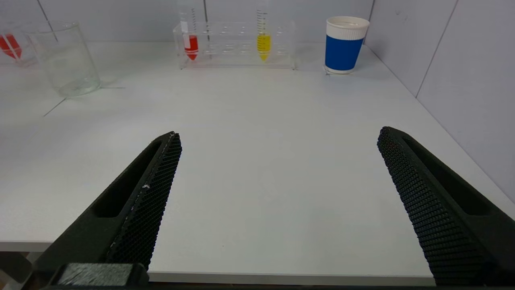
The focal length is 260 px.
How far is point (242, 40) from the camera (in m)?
0.59
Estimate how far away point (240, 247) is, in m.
0.23
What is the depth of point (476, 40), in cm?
32.1
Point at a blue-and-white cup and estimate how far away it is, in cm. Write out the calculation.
Location: (347, 27)
Endpoints: (346, 73), (348, 16)
Size in pixels = √((348 − 346)² + (73 − 16)²) = 57 px
True size ≈ 10.9 cm
Depth = focal length × true size ÷ size in pixels = 260 × 10.9 ÷ 57 = 49.7 cm
